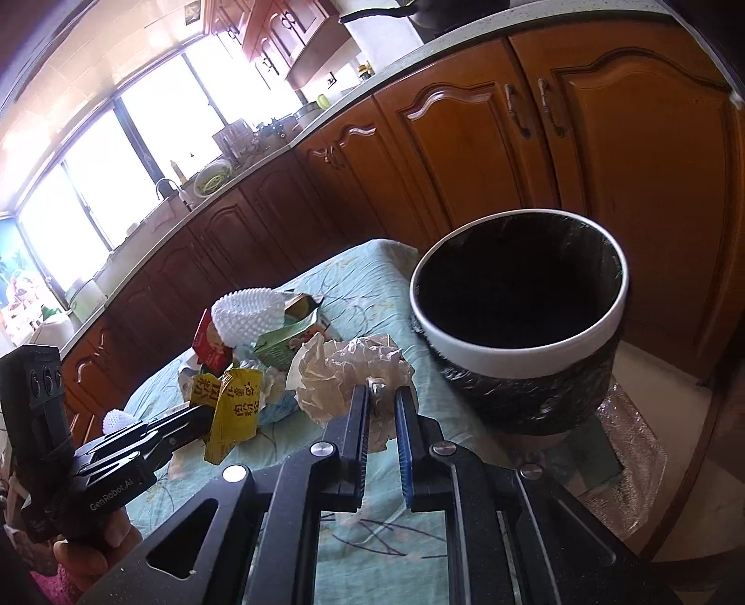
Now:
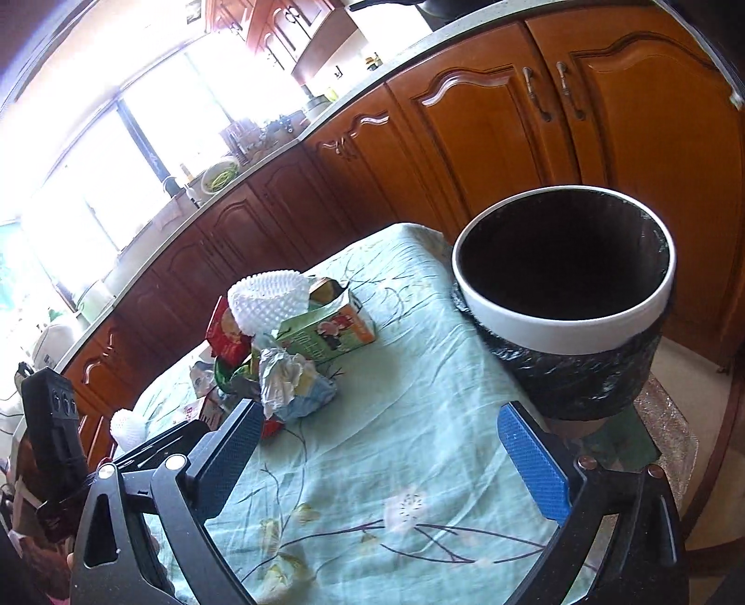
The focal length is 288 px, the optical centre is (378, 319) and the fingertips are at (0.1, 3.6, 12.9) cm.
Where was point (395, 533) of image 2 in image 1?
[343, 525]
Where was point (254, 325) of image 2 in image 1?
[235, 338]
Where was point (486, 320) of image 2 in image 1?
[435, 343]
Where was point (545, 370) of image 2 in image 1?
[485, 391]
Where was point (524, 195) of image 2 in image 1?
[490, 218]
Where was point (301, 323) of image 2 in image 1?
[275, 338]
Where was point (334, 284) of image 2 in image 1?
[309, 299]
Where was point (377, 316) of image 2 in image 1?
[345, 333]
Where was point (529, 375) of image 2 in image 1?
[472, 394]
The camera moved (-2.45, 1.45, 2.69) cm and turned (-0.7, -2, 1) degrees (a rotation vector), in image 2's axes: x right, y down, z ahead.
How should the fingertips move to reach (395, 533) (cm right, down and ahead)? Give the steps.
In image 1: (343, 525)
Lens distortion: too large to triangulate
Estimated depth ≈ 12.8 cm
Right of the camera ≈ 1.0 cm
Down from the camera ≈ 12.0 cm
Offset = (right, down, depth) − fingertips = (1.0, 12.0, 12.8) − (0.1, 3.6, 12.9) = (0.9, 8.4, -0.1) cm
Is that point where the fingertips would close? no
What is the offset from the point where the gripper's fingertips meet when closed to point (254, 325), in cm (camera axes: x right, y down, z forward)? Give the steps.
In image 1: (235, 338)
Lens distortion: too large to triangulate
Estimated depth ≈ 27.1 cm
Right of the camera ≈ -12.5 cm
Down from the camera ≈ 0.6 cm
Offset = (right, down, depth) − fingertips = (-12.5, 0.6, 27.1) − (0.1, 3.6, 12.9) = (-12.6, -3.0, 14.2) cm
Is that point where the fingertips would close? no
